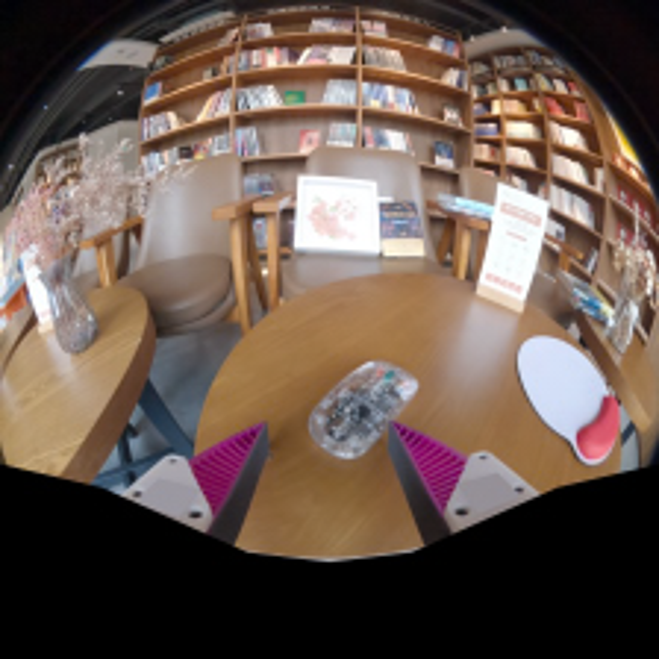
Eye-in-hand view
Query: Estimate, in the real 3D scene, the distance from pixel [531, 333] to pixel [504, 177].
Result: Approximately 3.082 m
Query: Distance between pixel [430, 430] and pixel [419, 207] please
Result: Approximately 0.908 m
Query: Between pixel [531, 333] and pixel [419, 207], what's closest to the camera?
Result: Pixel [531, 333]
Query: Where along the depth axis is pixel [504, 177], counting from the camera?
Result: Approximately 2.110 m
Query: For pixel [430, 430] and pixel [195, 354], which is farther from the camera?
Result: Pixel [195, 354]
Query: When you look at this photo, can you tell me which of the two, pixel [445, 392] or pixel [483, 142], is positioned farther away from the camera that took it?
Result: Pixel [483, 142]
